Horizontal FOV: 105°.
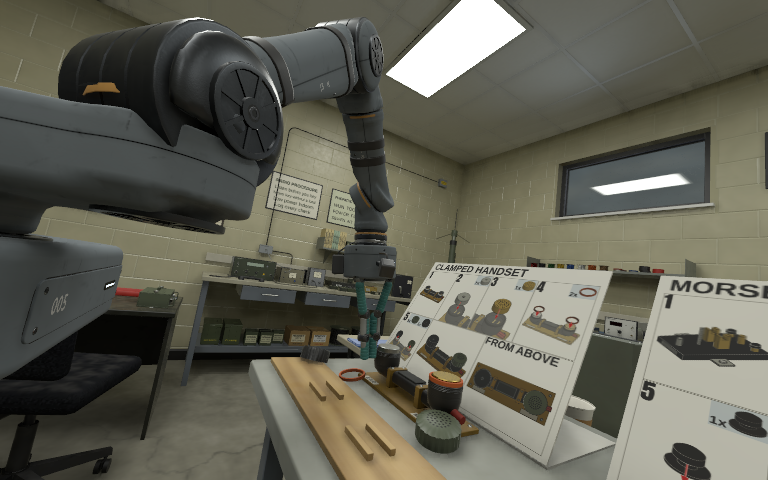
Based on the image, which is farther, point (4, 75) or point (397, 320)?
point (397, 320)

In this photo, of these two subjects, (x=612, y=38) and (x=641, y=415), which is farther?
(x=612, y=38)

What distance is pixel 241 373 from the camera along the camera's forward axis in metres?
2.730

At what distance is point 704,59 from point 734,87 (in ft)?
1.302

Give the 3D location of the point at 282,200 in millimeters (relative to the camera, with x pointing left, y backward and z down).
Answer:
(1155, -3367, -449)

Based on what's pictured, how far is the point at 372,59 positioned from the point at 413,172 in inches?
158.50

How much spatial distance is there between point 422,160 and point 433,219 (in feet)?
2.964

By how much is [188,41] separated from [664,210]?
11.617 feet

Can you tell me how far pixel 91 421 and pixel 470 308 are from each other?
2.341 m

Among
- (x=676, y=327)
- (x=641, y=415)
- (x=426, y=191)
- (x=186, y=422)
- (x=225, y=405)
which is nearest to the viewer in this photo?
(x=641, y=415)

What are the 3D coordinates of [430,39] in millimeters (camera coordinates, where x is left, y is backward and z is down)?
(-387, -2465, -1670)

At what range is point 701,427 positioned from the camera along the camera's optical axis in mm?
313

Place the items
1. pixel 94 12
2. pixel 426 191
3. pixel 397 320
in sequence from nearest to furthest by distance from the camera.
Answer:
pixel 94 12 < pixel 397 320 < pixel 426 191

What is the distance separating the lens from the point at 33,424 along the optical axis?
1.153 m

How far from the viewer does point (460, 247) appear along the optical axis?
4.636 meters

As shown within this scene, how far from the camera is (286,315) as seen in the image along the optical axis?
336.2cm

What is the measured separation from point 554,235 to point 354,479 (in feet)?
12.203

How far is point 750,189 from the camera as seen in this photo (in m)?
2.219

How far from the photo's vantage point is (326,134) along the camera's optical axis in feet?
12.065

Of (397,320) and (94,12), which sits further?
(397,320)

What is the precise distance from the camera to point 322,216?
3617 millimetres

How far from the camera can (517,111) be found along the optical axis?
329.0cm

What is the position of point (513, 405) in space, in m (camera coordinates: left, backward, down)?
(-0.190, -0.434, 0.243)
